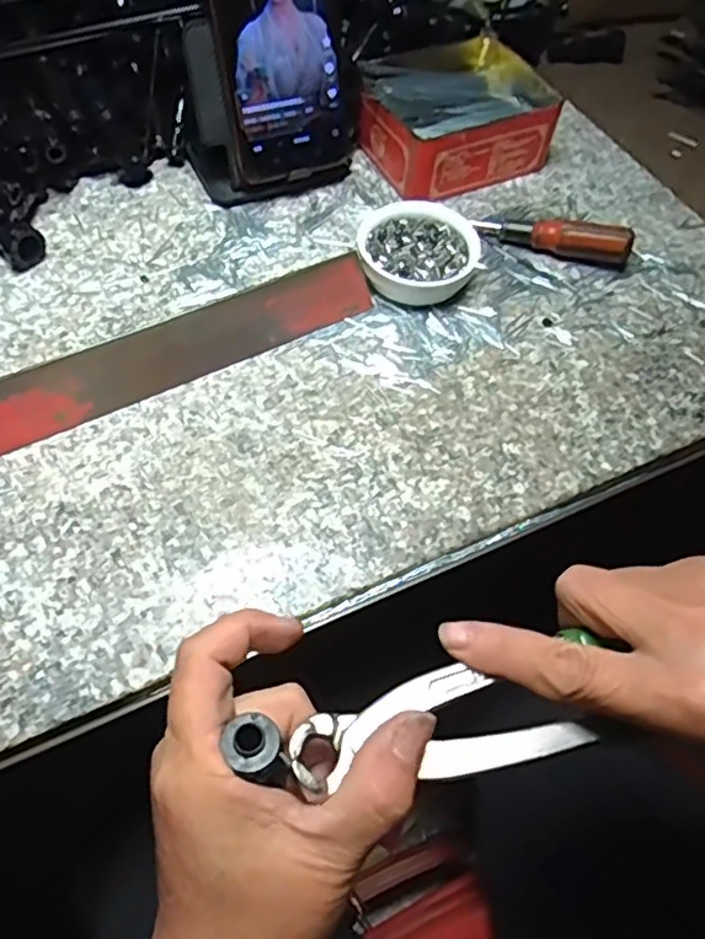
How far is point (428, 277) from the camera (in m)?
0.411
